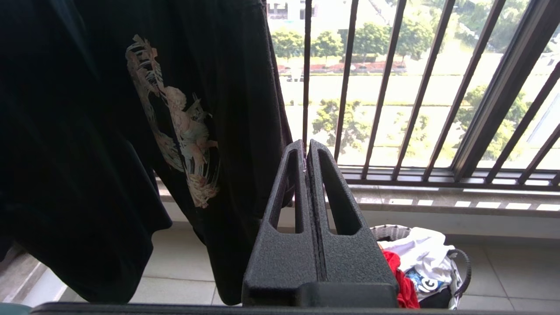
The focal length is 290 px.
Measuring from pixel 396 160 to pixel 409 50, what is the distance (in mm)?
460

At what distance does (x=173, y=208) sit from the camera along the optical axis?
1.27m

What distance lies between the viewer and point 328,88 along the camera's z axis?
37.54 inches

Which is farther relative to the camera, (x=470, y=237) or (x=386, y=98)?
(x=470, y=237)

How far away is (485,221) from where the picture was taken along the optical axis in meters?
1.16

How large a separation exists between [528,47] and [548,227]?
79.6 centimetres

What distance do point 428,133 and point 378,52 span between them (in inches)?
15.70

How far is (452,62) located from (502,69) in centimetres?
17.3

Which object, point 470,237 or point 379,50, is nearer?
point 379,50

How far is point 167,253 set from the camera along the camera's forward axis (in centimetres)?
131.7

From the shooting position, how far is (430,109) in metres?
0.98

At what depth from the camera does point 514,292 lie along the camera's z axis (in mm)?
1122

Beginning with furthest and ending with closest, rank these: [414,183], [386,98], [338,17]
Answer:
[414,183] → [386,98] → [338,17]

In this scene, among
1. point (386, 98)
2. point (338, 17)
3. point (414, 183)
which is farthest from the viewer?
point (414, 183)

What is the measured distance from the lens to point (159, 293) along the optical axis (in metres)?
1.19

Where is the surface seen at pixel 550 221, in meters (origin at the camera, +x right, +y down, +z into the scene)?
(1.090, 0.246, 1.127)

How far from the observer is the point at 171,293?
1185 mm

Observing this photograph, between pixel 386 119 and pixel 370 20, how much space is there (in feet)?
1.18

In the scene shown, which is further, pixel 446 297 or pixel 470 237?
pixel 470 237

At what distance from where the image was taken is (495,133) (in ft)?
3.43

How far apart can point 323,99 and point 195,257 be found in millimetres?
900

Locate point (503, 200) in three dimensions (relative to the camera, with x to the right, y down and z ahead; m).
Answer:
(0.906, 0.162, 1.131)

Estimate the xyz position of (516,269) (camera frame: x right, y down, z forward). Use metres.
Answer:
(1.006, 0.463, 1.186)
